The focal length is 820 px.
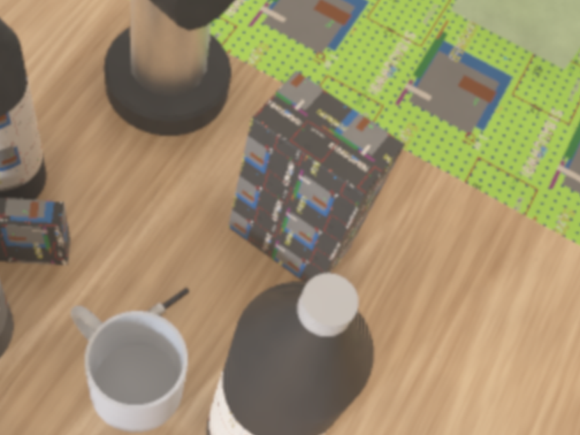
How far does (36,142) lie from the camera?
0.72m

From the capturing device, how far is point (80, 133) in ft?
2.68

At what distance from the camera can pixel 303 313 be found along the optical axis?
0.44m

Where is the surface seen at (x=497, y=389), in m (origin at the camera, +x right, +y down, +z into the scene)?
(0.191, 0.159, 0.764)

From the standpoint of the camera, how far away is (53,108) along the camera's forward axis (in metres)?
0.83

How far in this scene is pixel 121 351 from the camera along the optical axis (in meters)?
0.72

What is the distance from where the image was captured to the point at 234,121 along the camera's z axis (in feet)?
2.80

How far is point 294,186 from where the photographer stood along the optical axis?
667 mm

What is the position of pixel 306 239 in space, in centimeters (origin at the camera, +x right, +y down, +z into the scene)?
(1.4, 1.9, 71.8)

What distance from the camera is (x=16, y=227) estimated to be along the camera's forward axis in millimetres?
681

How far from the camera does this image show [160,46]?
0.75 m
